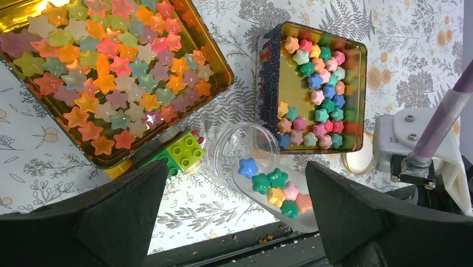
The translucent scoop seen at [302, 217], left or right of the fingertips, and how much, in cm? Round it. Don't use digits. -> right seven centimetres
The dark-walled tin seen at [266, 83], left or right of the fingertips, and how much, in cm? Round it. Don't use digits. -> right four centimetres
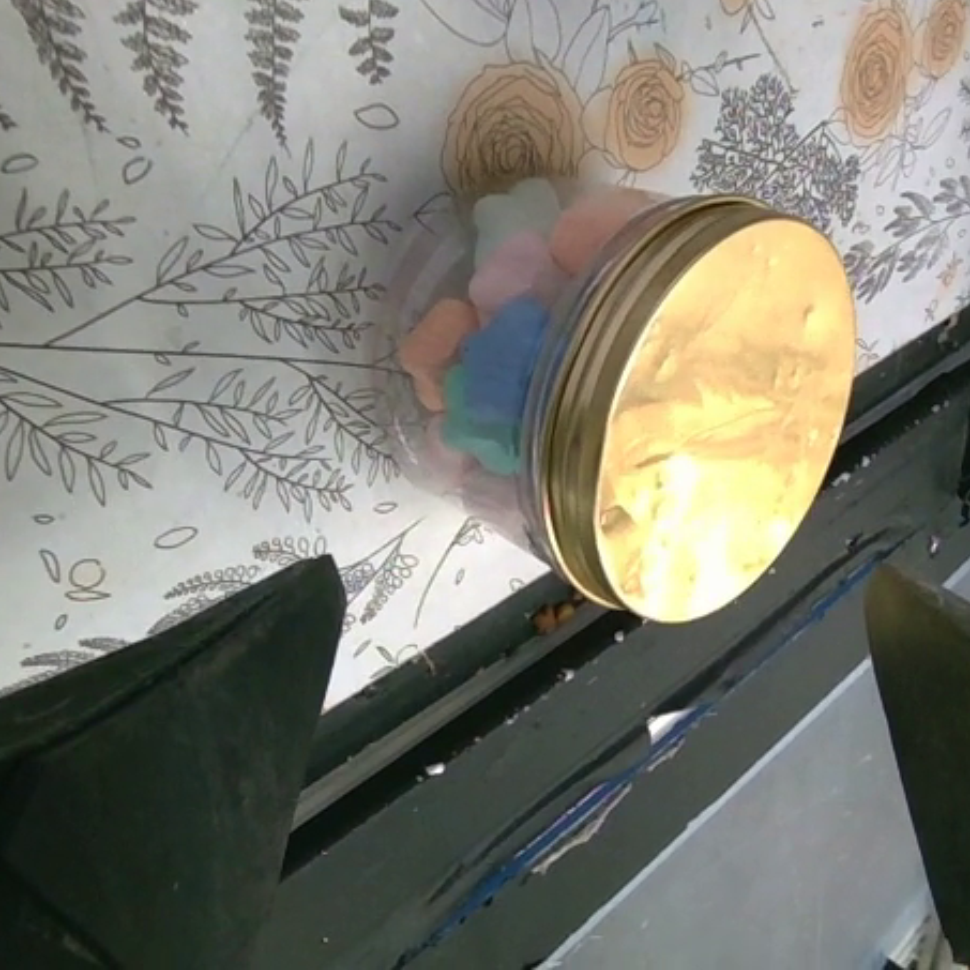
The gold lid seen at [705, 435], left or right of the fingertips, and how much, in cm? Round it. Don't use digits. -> right two centimetres
